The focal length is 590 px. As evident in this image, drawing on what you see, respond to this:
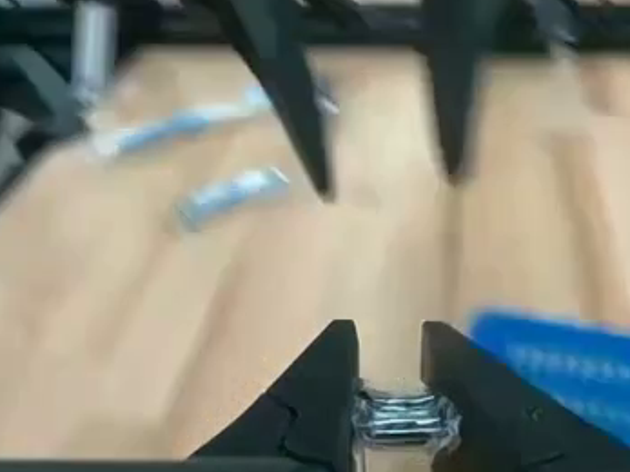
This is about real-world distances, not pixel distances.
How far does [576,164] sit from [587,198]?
3.9cm

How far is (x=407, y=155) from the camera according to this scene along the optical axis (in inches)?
17.26

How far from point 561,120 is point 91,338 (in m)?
0.370

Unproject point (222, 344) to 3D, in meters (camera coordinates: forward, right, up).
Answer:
(0.325, -0.050, -0.059)

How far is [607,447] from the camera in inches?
2.37

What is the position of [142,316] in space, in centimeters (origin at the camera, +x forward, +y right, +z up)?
(34.6, -9.9, -4.7)

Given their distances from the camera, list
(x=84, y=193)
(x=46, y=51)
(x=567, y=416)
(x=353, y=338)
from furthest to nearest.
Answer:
1. (x=46, y=51)
2. (x=84, y=193)
3. (x=353, y=338)
4. (x=567, y=416)

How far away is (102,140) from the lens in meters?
0.498

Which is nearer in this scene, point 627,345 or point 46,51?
point 627,345

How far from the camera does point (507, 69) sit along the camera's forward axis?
519 millimetres

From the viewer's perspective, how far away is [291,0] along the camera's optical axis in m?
0.149

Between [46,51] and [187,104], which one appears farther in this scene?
[46,51]

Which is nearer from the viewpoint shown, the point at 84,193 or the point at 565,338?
the point at 565,338

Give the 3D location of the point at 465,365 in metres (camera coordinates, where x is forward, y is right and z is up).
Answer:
(0.083, 0.022, -0.019)

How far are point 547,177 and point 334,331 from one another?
34.7 cm

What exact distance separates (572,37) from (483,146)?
17.3cm

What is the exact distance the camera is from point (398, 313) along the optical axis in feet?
1.076

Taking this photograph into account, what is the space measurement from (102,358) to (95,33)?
35.6 cm

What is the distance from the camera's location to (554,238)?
357 mm

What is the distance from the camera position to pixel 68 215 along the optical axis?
1.401ft

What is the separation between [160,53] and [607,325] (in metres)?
0.500

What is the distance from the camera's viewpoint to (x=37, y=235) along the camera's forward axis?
0.413 meters

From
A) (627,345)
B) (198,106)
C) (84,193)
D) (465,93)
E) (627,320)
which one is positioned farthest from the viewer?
(198,106)
